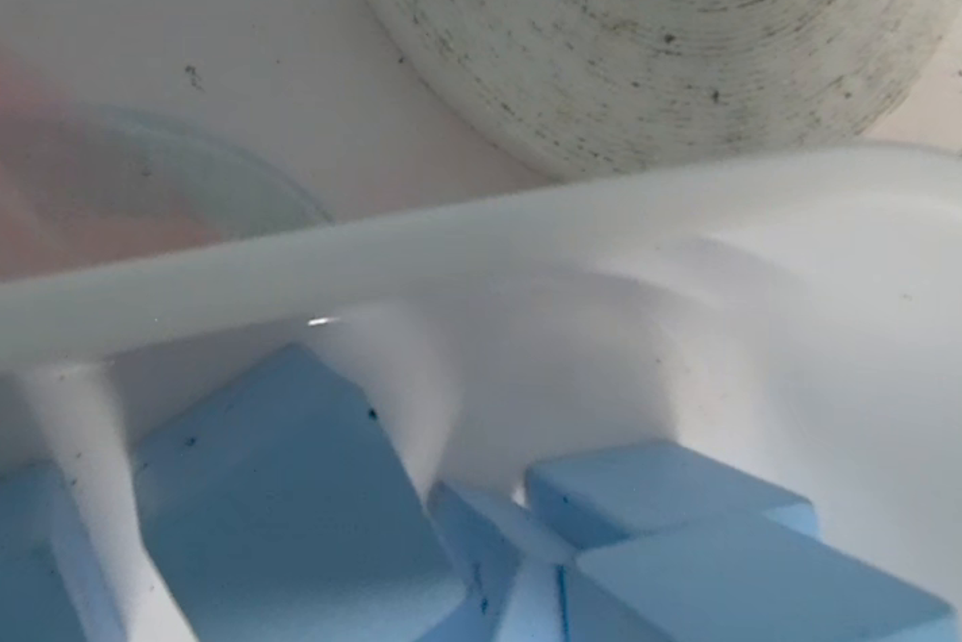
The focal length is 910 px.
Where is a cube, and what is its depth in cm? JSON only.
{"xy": [293, 548], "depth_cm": 10.5}
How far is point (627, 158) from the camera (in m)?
0.143
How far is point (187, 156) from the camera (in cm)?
12.6
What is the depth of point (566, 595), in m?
0.112
